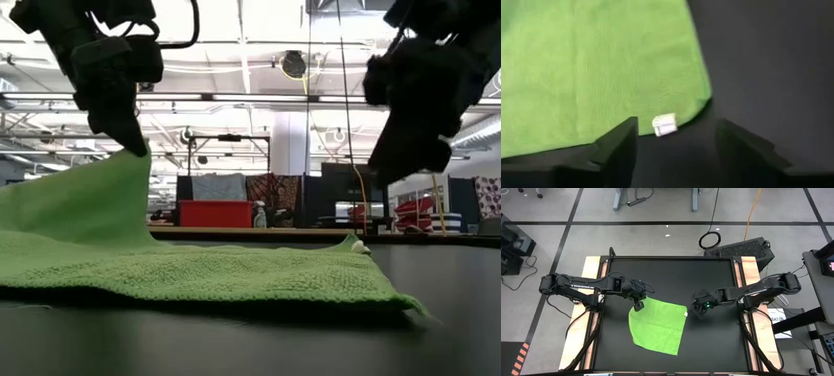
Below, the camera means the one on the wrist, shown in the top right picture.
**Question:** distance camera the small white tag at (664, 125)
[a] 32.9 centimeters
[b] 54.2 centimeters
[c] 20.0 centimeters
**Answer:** [c] 20.0 centimeters

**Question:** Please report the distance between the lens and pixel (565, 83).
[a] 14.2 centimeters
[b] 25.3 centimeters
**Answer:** [b] 25.3 centimeters

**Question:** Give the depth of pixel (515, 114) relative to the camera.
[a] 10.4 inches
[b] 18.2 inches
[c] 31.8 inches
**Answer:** [a] 10.4 inches

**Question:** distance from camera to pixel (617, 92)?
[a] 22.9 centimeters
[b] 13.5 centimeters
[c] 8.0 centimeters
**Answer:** [a] 22.9 centimeters

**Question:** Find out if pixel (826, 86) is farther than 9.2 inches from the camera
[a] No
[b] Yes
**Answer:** [a] No

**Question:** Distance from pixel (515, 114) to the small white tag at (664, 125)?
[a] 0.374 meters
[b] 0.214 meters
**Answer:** [b] 0.214 meters

